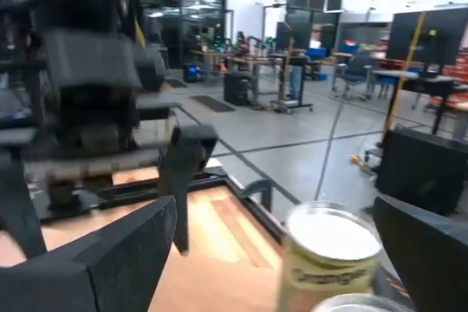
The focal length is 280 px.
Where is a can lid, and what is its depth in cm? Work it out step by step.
Position in the image: (333, 233)
Opposite edges: (292, 211), (376, 253)
Size in the image = √((376 - 292)² + (253 - 211)²) = 94 px
Actual size ≈ 6.5 cm
Depth = focal length · actual size / size in the image = 280 · 6.5 / 94 = 19.4 cm
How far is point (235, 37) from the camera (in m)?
5.283
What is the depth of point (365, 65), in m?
5.051
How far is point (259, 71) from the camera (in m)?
5.218
